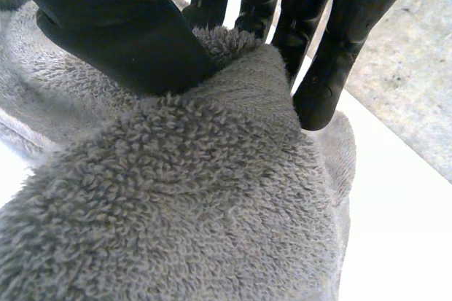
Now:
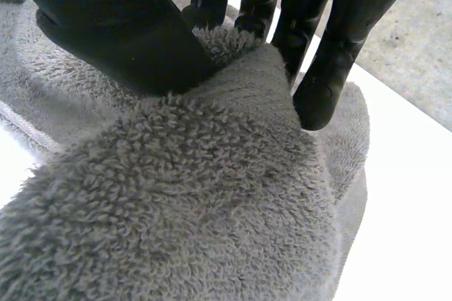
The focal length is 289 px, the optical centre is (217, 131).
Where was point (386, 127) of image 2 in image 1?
[379, 170]
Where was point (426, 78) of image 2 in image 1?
[425, 122]
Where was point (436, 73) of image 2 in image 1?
[435, 118]
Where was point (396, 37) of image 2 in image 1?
[398, 78]
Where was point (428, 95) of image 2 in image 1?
[425, 139]
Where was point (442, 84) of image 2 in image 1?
[440, 130]
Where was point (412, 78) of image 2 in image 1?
[410, 120]
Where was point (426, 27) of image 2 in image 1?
[429, 71]
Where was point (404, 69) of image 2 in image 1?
[404, 111]
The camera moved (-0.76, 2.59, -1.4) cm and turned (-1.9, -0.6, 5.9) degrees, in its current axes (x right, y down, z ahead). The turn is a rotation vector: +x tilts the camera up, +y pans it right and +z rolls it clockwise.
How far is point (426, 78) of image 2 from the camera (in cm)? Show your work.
Same point in image 1: (425, 122)
Lens distortion: small
With the camera's turn undone = (425, 122) rotated by (1.9, 0.6, -5.9) degrees = (428, 91)
Parallax in y = 91 − 78 = 13 px
Pixels from centre = 91 − 131 = -40 px
Depth = (focal length × move down − pixels from centre × move ahead) / parallax = (289 × 2.59 − (-40) × (-1.4)) / 13 = (748.51 − 56) / 13 = 692.51 / 13 = 53.3 cm
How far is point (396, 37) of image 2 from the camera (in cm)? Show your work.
Same point in image 1: (398, 78)
Lens distortion: small
With the camera's turn undone = (398, 78) rotated by (1.9, 0.6, -5.9) degrees = (397, 49)
Parallax in y = 49 − 37 = 12 px
Pixels from centre = 49 − 131 = -82 px
Depth = (focal length × move down − pixels from centre × move ahead) / parallax = (289 × 2.59 − (-82) × (-1.4)) / 12 = (748.51 − 114.8) / 12 = 633.71 / 12 = 52.8 cm
